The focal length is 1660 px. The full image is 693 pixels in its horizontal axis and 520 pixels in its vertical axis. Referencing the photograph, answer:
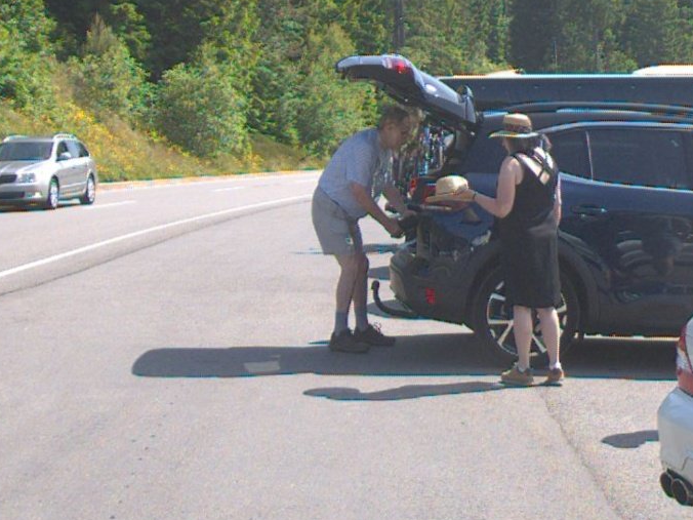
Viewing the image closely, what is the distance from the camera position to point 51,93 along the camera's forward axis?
62767 millimetres

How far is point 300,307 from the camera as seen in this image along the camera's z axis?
14.1 m

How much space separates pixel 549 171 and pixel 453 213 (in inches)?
35.7

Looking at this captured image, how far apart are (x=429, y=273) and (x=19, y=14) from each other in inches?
2007

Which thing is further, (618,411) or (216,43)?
(216,43)

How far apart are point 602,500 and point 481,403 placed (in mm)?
2367

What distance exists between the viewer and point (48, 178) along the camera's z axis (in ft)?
112

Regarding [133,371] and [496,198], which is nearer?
[496,198]

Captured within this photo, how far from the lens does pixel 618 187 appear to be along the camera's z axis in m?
10.8

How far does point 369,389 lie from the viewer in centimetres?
987

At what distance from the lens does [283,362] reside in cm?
1094

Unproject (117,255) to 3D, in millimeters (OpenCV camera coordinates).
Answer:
(-2721, -58, 20049)

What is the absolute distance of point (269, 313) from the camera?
13.6 meters

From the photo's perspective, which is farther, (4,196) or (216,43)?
(216,43)

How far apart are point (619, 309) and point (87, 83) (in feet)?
188

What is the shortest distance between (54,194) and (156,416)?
25764mm

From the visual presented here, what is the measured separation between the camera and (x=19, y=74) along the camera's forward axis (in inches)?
2239

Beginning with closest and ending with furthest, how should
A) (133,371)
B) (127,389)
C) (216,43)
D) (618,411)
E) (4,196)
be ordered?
(618,411) < (127,389) < (133,371) < (4,196) < (216,43)

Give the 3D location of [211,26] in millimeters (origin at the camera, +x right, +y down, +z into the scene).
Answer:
(-6428, -10617, 79093)

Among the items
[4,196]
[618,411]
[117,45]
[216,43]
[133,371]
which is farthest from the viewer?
[216,43]

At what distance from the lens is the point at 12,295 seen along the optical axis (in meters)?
15.1

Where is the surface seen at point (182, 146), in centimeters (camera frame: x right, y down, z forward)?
(-722, -483, 7385)

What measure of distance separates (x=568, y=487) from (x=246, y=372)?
3.66 metres
